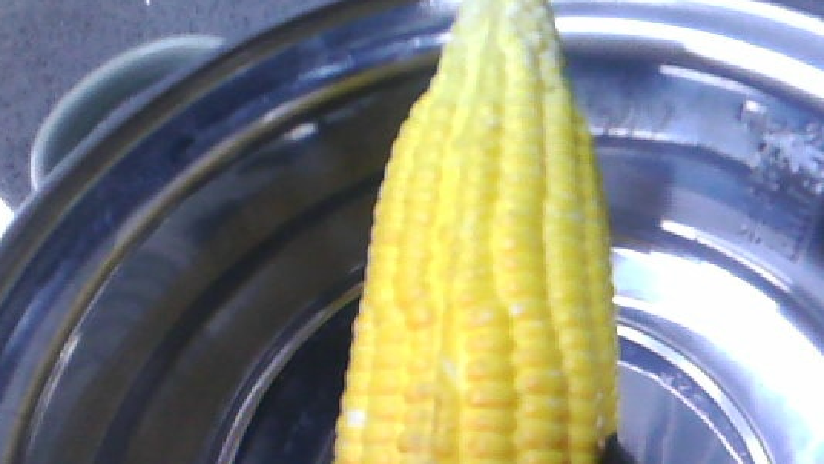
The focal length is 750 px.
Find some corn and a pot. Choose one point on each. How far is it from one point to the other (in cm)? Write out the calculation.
Corn: at (477, 415), depth ≈ 9.4 cm
Pot: at (160, 308), depth ≈ 19.2 cm
Difference in the image plane ≈ 7.8 cm
Depth difference = 19.2 - 9.4 = 9.8 cm
Distance = √(difference in the image plane² + depth difference²) = √(7.8² + 9.8²) = 12.5 cm
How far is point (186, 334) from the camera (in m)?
0.199
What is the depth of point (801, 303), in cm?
20.0
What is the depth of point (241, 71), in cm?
18.7
